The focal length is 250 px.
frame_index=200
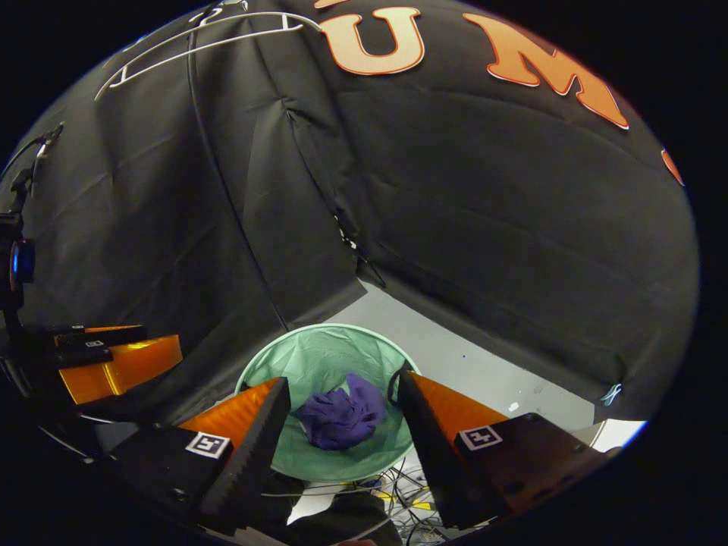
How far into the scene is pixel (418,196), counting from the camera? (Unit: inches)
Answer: Around 29.6 inches.
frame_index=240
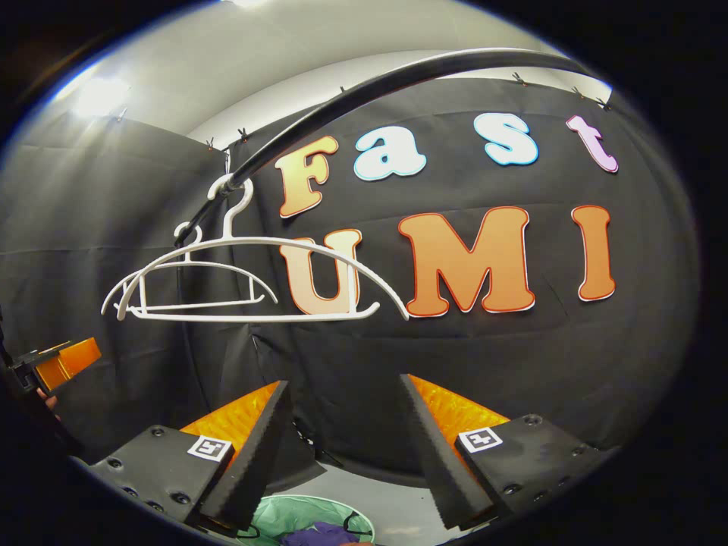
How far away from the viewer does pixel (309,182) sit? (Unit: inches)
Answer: Around 31.3 inches.
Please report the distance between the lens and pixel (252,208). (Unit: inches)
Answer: 34.9 inches, roughly.
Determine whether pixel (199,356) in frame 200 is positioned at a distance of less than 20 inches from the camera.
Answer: no
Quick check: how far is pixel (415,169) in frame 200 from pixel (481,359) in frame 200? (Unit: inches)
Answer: I get 32.6 inches.
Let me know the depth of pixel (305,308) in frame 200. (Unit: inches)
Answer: The camera is 48.6 inches from pixel (305,308) in frame 200.
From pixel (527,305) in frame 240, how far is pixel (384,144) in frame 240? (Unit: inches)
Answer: ~27.0 inches
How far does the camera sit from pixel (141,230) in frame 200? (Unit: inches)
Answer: Approximately 22.4 inches.
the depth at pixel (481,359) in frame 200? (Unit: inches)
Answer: Depth: 33.3 inches.
